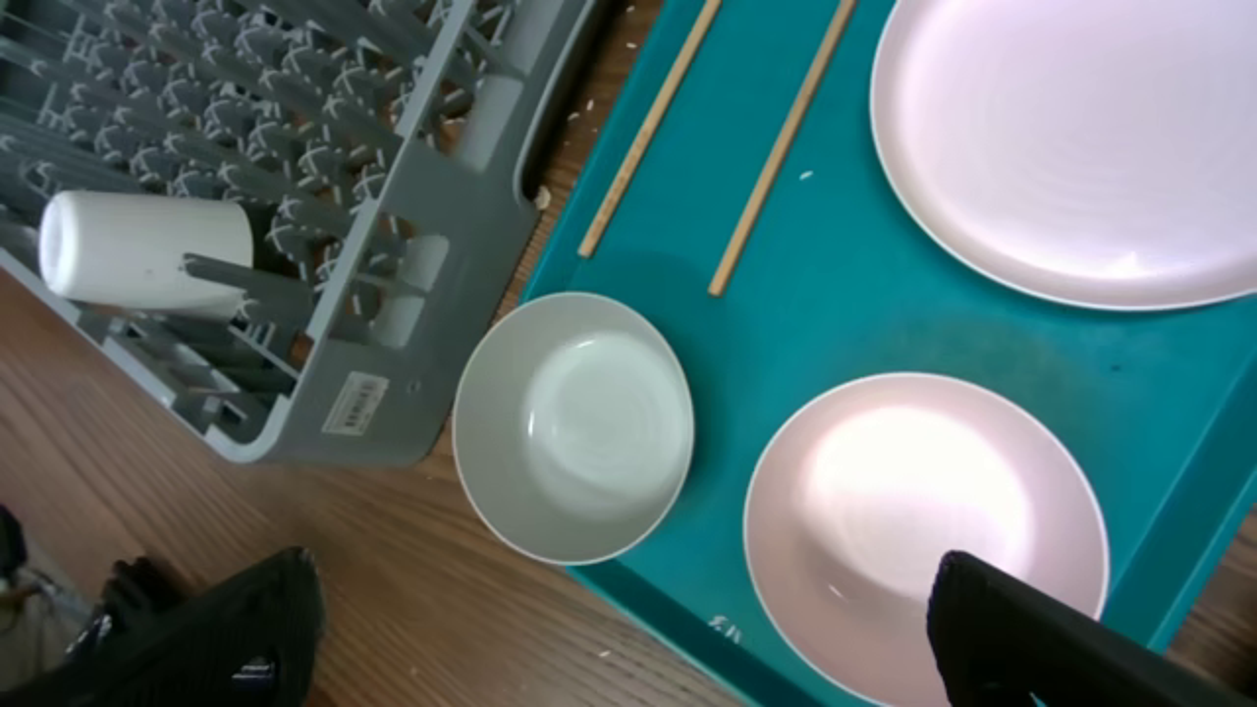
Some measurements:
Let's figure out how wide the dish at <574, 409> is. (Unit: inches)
4.4 in
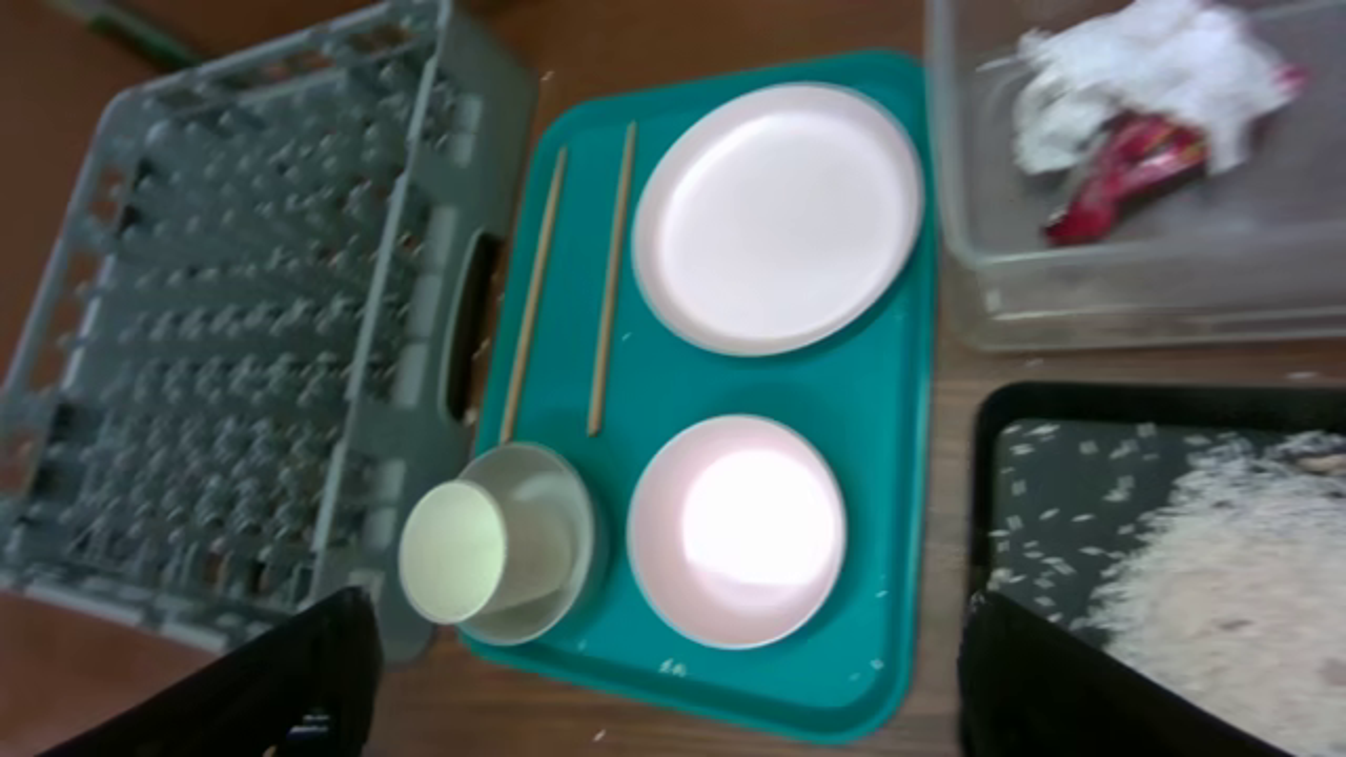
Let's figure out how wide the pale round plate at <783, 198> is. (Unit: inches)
7.3 in
